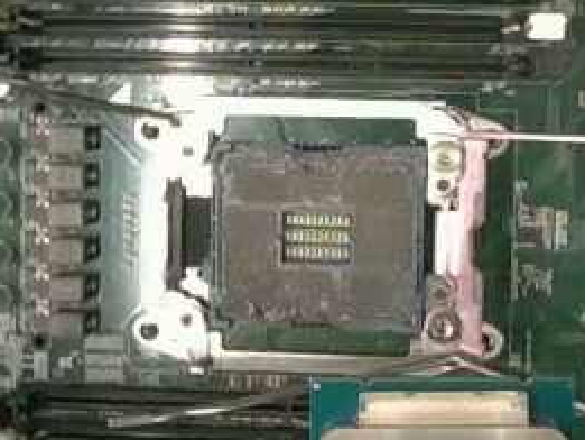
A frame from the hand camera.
point x=171, y=245 z distance from camera (centimetres) = 25.5
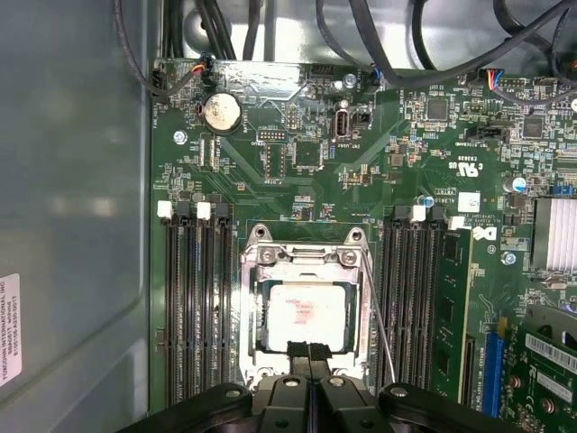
the cpu at x=306, y=309 z distance from camera (centimetres) = 20.4
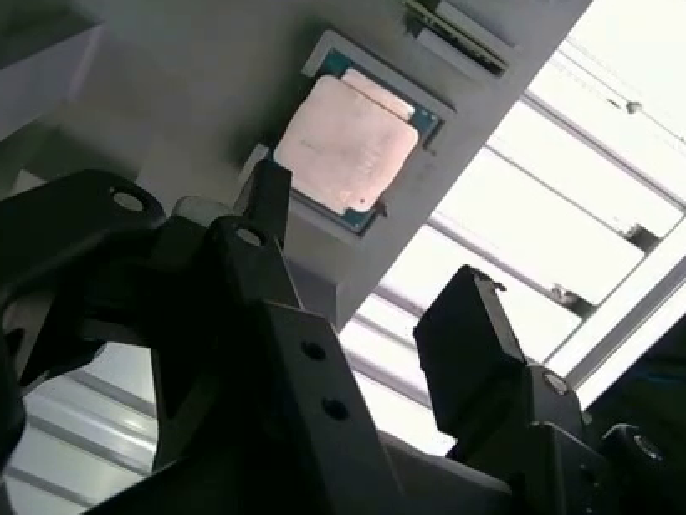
the cpu at x=350, y=151 z distance from camera (centimetres) = 24.4
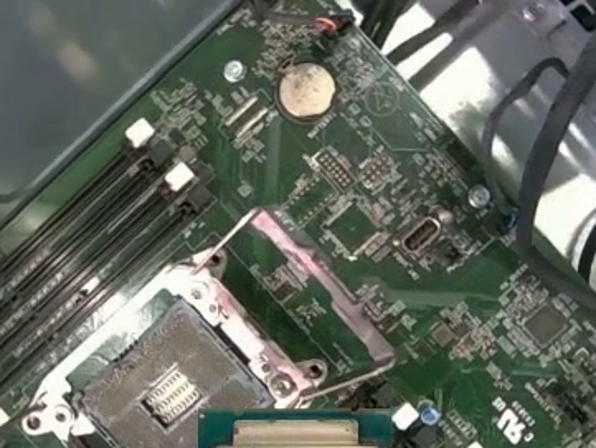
the motherboard at x=522, y=384 z distance from camera (centimetres) = 24.8
